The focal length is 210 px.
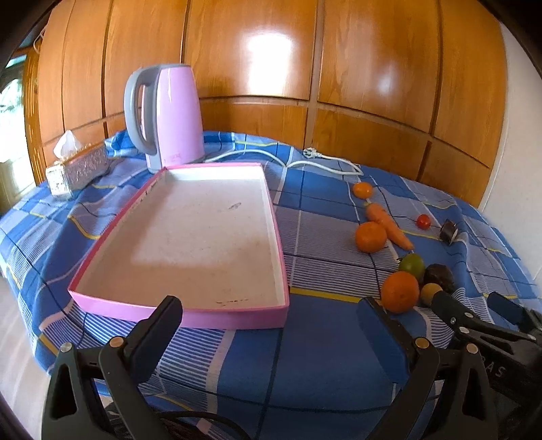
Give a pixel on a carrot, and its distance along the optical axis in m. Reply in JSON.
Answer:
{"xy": [390, 225], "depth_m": 0.269}

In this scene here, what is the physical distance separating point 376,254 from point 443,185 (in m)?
0.594

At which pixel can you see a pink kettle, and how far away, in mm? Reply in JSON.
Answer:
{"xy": [169, 115], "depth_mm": 330}

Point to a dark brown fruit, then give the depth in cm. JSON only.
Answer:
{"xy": [440, 276], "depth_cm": 16.9}

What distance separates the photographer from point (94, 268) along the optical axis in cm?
15.0

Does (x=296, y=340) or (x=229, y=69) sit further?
(x=229, y=69)

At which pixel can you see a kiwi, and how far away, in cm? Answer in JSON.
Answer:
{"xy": [430, 293], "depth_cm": 16.4}

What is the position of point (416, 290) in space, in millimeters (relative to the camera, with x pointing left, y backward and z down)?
(-137, -154, 51)

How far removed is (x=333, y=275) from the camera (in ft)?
0.667

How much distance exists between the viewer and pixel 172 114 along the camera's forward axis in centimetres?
33.1

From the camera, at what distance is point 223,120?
1.749 feet

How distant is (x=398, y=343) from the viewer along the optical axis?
0.064 m

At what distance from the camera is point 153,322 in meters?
0.076

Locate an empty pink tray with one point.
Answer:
(101,298)

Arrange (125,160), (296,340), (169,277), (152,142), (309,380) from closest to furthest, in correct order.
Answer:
(309,380) < (296,340) < (169,277) < (152,142) < (125,160)

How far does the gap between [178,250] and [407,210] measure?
417 millimetres

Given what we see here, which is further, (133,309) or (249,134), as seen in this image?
(249,134)

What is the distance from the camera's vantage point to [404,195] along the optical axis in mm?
418

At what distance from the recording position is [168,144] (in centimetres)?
36.2

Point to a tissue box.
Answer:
(79,165)

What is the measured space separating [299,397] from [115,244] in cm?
23.4

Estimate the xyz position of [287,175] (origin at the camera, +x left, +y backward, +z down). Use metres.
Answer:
(-0.035, -0.393, -0.116)

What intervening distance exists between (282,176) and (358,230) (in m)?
0.205
